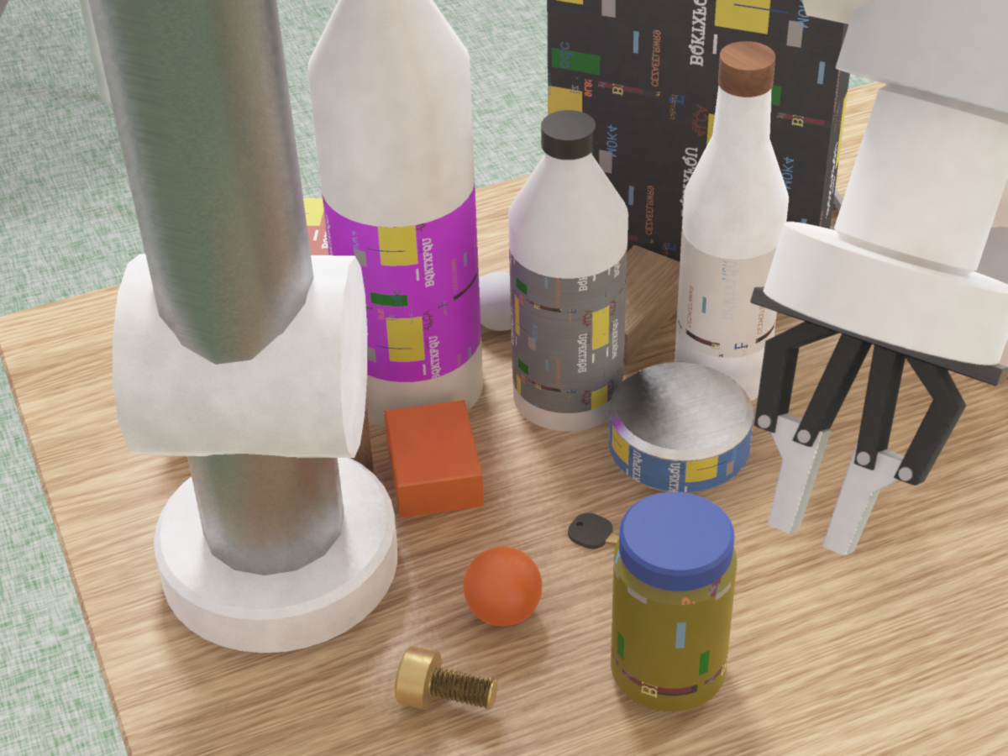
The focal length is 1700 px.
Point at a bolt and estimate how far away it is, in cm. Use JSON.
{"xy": [438, 682], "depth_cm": 87.4}
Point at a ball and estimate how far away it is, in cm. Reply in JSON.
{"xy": [502, 586], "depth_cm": 89.9}
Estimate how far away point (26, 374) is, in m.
1.094
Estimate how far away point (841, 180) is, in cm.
123.3
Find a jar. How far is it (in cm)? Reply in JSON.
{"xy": [672, 601], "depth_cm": 82.0}
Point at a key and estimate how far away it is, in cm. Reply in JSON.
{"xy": [591, 531], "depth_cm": 97.5}
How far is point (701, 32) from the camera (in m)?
1.017
